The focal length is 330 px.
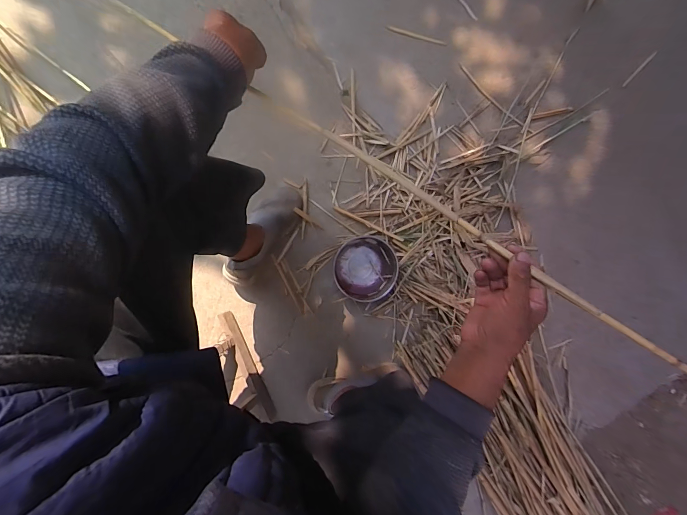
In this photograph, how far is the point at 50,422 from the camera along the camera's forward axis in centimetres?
13.1

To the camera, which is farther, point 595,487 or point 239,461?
point 595,487

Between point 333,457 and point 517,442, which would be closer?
point 333,457

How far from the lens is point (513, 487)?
0.89 meters

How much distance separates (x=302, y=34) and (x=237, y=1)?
168mm

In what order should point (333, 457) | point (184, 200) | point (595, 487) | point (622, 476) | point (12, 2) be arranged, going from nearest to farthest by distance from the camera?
point (184, 200), point (333, 457), point (12, 2), point (595, 487), point (622, 476)

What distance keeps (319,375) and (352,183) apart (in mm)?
513

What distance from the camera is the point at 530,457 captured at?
810mm

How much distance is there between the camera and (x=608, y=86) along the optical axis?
0.82 metres

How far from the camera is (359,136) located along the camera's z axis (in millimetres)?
868

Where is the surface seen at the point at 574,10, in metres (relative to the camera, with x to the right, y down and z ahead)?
(0.580, -0.619, 0.838)

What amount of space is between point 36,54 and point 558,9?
49.51 inches

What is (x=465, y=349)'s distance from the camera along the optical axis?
38.2 centimetres

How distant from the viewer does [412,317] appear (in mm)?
907

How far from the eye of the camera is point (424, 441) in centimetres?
36.3

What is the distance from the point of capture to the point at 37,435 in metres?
0.13

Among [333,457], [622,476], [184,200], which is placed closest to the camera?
[184,200]

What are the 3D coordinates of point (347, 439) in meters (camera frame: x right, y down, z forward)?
(0.005, 0.249, 0.455)

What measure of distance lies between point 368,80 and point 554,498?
1.15 m

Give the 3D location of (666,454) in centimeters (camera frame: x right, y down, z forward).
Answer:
(95.1, 58.0, 98.3)

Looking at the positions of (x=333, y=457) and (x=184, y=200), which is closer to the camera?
(x=184, y=200)

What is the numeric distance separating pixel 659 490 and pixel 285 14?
5.664 feet

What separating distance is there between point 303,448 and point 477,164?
0.77 m
